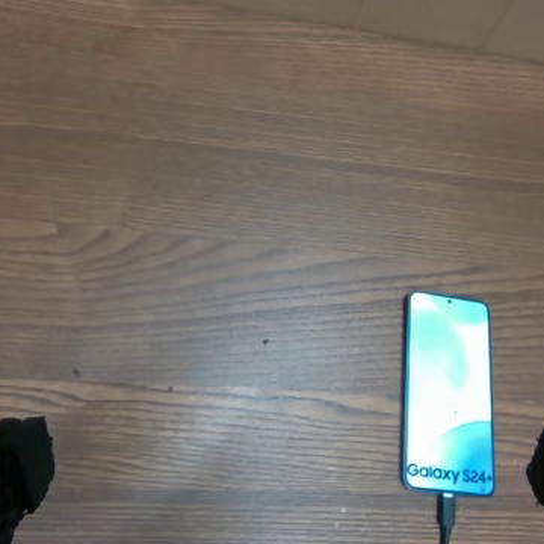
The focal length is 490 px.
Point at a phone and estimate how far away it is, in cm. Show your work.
Pixel: (449, 425)
Opposite edges: (448, 491), (452, 296)
Span in pixels = √((452 - 448)² + (491 - 296)²) = 195 px
Real span ≈ 15.6 cm
Distance from the camera = focal length · real span / span in pixels = 490 · 15.6 / 195 = 39.2 cm
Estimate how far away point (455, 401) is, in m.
0.395
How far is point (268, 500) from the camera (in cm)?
35.2
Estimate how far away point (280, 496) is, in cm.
35.5
